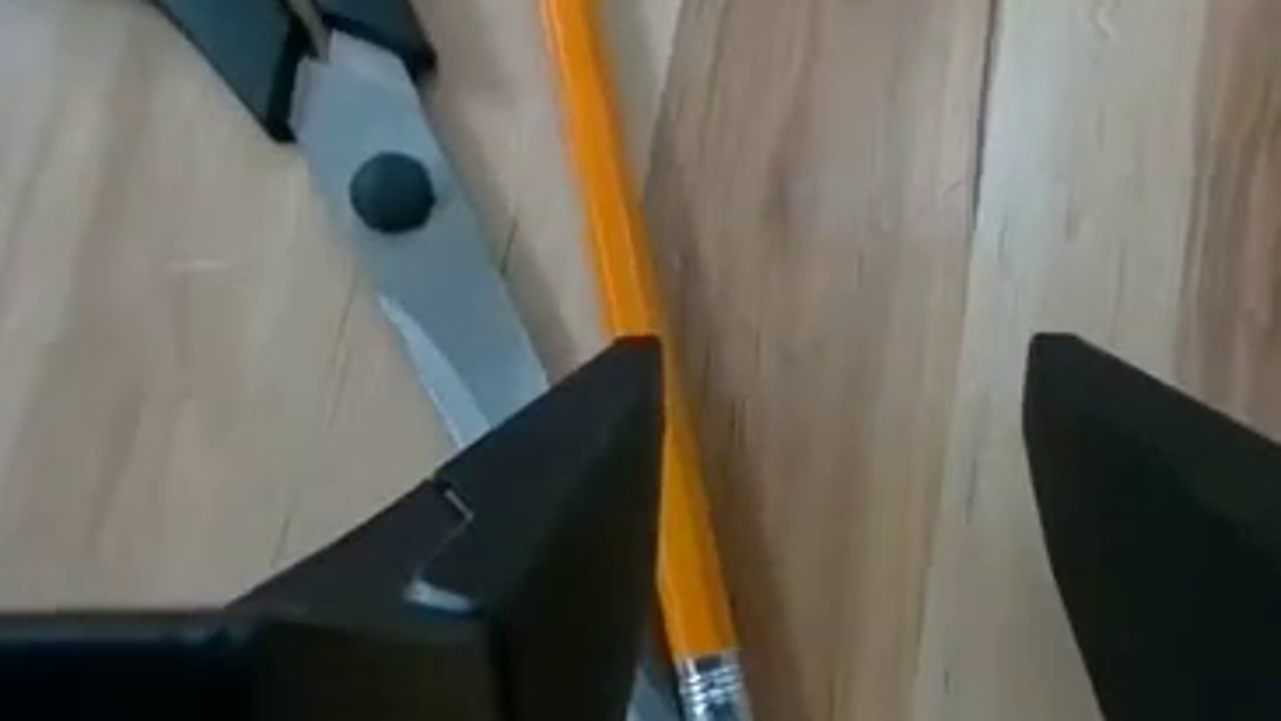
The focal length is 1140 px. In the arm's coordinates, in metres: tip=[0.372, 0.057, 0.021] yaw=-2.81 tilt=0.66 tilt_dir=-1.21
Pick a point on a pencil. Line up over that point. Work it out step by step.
Pencil: at (586, 117)
Spot straight below the gripper: (850, 439)
Error right in the picture ≈ -0.034 m
Error up in the picture ≈ 0.040 m
Picture right, in the arm's axes = (cos(yaw), sin(yaw)) = (cos(-2.81), sin(-2.81)) = (-0.946, -0.326)
Picture up, in the arm's axes = (-sin(yaw), cos(yaw)) = (0.326, -0.946)
Move = error right × picture right + error up × picture up = -0.034 × (-0.946, -0.326) + 0.040 × (0.326, -0.946) = (0.045, -0.027) m
New position = tip + move = (0.372, 0.057) + (0.045, -0.027) = (0.417, 0.030) m
Distance to move = √(0.045² + (-0.027)²) = 0.052 m
Already lined up (within 0.02 m)? 0.052 ≥ 0.02, so no
